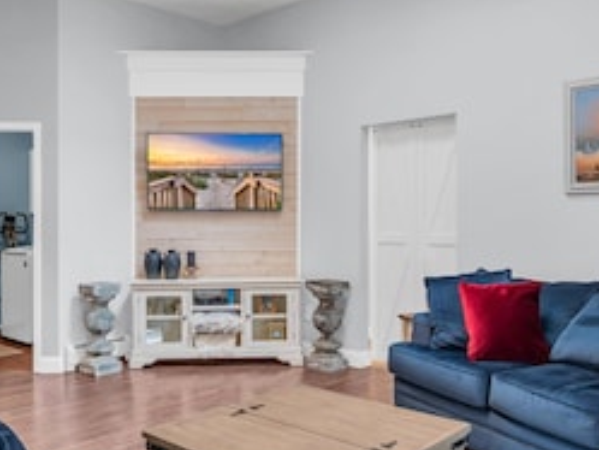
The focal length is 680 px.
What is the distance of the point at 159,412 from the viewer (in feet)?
14.1

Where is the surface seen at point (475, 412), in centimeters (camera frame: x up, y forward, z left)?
(-93, 342, -87)

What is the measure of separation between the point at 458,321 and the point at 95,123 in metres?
3.44

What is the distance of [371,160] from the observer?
5.64 metres

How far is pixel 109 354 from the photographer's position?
215 inches

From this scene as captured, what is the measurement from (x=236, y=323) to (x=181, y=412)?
4.93 feet

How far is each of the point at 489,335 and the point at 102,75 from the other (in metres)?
3.87

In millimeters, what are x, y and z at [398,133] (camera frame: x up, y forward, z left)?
(734, 5488, -783)

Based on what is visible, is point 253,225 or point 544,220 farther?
point 253,225

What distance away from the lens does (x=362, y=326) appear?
5.67m

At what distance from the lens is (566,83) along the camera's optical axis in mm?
4348

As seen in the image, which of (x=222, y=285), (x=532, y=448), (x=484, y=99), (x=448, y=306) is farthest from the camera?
(x=222, y=285)

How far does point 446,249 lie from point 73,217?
300cm

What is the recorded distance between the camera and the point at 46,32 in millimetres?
5434

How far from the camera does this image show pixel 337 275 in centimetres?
578

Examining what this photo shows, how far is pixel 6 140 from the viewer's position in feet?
24.2

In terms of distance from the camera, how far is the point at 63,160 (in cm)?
547

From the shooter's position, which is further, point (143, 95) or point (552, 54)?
point (143, 95)

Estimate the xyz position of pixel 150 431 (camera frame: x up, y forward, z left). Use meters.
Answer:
(-0.77, 2.51, 0.56)

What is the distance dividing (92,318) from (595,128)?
389 centimetres

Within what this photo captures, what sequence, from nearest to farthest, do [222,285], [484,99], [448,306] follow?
[448,306], [484,99], [222,285]

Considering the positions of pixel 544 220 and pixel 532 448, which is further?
pixel 544 220

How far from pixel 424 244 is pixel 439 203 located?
0.35 m
